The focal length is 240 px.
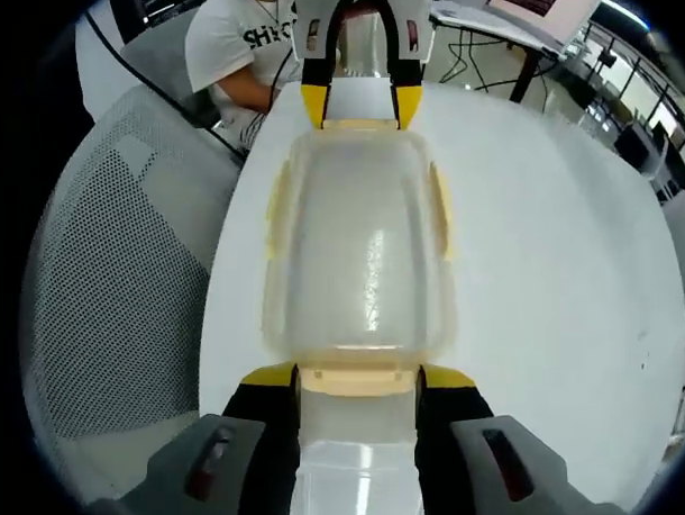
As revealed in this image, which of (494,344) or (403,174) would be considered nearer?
(494,344)

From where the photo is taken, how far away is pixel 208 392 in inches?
6.33

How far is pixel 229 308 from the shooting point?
18.9cm

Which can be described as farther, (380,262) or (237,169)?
(237,169)

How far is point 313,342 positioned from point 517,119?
445 millimetres

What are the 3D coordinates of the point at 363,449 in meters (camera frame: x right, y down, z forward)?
(0.014, 0.146, 0.138)

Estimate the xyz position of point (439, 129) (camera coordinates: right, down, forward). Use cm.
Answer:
(12.2, -16.4, 25.5)

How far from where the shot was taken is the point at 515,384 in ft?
0.466

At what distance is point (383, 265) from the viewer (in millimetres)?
185

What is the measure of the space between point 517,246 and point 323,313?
0.193 m

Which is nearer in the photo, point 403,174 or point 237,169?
point 403,174

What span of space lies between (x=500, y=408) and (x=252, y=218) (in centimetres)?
28.7

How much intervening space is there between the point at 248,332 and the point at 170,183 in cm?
16.4

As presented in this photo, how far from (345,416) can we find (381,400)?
3.0 centimetres

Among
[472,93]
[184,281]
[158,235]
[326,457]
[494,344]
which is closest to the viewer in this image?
[326,457]

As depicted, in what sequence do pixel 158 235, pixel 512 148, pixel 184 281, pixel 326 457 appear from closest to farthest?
pixel 326 457 → pixel 158 235 → pixel 184 281 → pixel 512 148

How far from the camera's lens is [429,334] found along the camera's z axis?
0.548 ft

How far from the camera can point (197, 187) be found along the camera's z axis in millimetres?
211

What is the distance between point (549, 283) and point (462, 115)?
0.842ft

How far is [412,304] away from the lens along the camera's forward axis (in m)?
0.176

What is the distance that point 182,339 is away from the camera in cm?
19.1

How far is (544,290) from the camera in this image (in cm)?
16.9

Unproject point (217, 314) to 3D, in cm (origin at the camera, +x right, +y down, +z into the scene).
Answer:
(-11.2, 5.0, 18.8)
